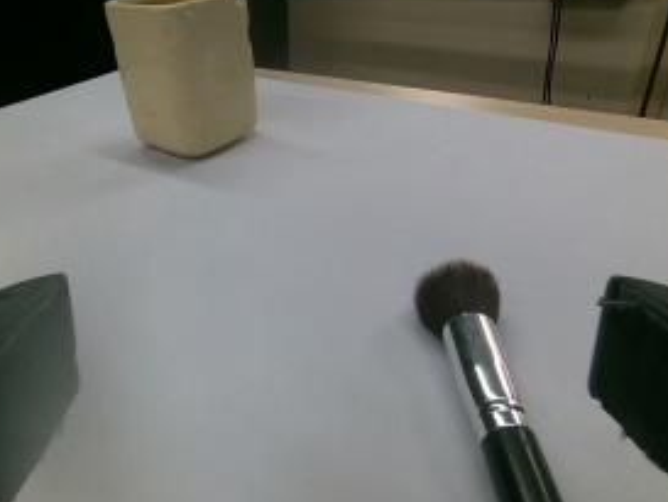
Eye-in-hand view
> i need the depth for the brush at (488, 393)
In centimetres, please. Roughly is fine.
18 cm
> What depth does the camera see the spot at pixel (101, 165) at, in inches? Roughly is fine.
16 in
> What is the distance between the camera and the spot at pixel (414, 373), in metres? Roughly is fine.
0.21 m
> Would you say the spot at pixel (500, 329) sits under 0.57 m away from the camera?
Yes
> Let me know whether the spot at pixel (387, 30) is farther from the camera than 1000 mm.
Yes
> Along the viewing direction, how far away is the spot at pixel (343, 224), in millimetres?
306 mm
